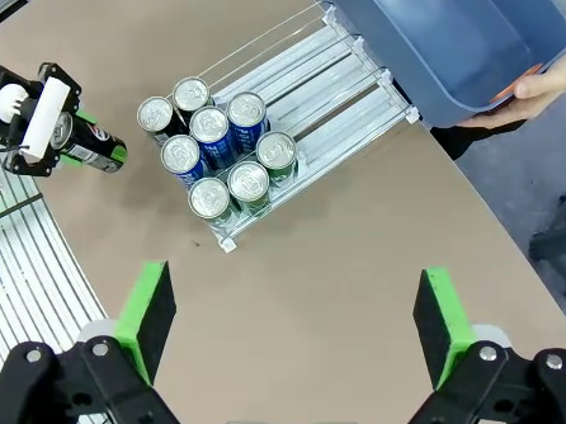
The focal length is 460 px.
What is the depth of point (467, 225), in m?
0.69
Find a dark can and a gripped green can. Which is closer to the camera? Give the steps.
Dark can: at (78, 137), depth ≈ 52.5 cm
Gripped green can: at (276, 146), depth ≈ 57.9 cm
Compare the depths: 52.5 < 57.9
Answer: dark can
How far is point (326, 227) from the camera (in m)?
0.69
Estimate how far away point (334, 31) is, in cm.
78.3
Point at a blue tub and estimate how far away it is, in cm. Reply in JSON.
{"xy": [453, 13], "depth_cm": 54.9}
